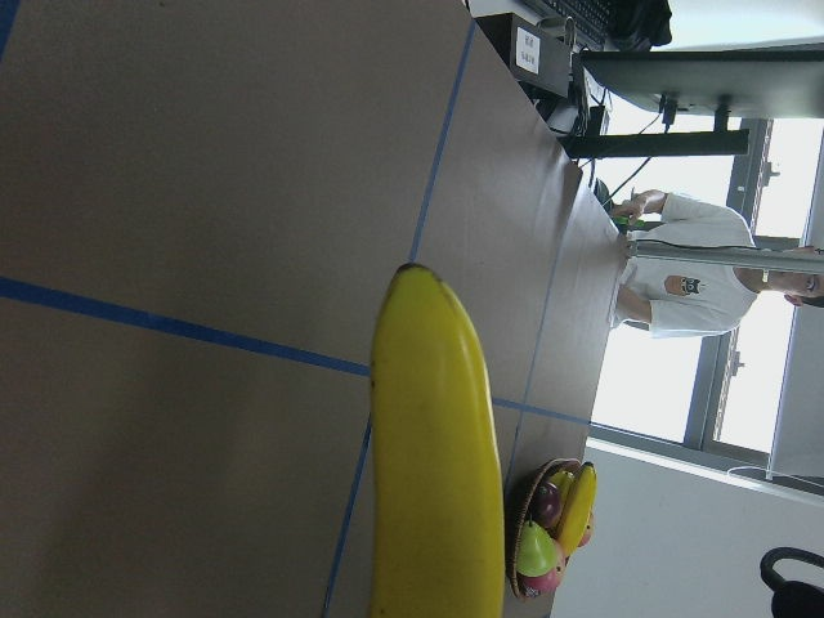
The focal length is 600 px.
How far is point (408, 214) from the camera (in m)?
0.604
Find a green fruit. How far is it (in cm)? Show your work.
Position in the image: (536, 550)
Edges: (536, 524), (536, 576)
Apparent size = 576 - 524 = 52 px
True size ≈ 7.4 cm
Distance = focal length · true size / apparent size = 600 · 7.4 / 52 = 85.4 cm
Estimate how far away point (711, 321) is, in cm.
223.3
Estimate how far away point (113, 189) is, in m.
0.352
